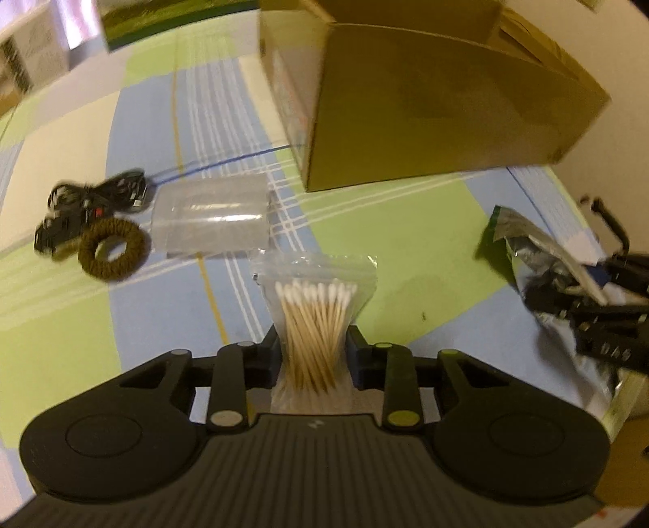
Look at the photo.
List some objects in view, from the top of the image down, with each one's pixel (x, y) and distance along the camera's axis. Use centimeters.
cardboard box: [364, 91]; 14.2 cm
black coiled cable: [124, 191]; 18.7 cm
clear plastic container: [214, 216]; 18.0 cm
brown hair tie: [134, 255]; 17.2 cm

